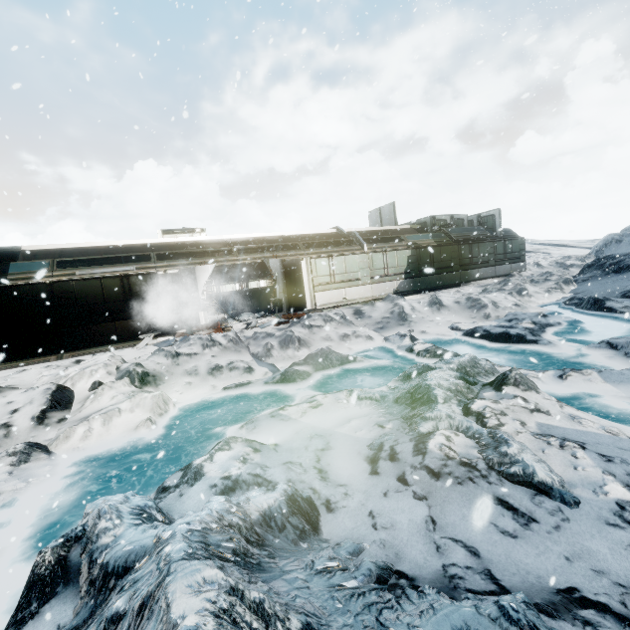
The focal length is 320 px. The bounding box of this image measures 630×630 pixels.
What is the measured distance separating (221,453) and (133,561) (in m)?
2.20

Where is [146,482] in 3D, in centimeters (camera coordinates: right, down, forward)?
(-282, 280, 533)

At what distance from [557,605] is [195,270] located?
547 inches

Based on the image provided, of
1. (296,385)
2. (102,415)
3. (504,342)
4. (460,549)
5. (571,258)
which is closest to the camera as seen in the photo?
(460,549)

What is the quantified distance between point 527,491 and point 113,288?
1419 cm

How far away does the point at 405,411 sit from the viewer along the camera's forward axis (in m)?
5.85

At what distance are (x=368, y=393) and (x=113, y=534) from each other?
5062mm

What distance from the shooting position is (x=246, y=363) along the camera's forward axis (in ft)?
32.4

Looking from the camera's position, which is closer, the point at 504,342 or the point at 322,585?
the point at 322,585

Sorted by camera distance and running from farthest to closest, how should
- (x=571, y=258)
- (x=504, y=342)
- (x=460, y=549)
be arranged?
(x=571, y=258) → (x=504, y=342) → (x=460, y=549)

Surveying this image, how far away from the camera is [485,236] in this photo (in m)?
21.4

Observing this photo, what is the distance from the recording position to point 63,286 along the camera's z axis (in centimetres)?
1198

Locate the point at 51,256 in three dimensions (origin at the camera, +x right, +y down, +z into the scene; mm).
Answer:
(-11346, -2529, 13642)

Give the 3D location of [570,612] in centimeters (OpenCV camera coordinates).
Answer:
(176, 205, 220)

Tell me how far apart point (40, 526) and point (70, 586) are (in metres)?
2.49

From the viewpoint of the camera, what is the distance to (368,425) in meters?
5.65

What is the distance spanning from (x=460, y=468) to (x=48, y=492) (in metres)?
6.30

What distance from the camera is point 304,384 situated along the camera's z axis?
8.44m

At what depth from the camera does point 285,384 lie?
8.51m

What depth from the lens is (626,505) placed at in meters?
3.14

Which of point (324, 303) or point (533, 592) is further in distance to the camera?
point (324, 303)

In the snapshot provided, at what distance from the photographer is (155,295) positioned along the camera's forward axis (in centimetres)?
1336

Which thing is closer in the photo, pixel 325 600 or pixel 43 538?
pixel 325 600
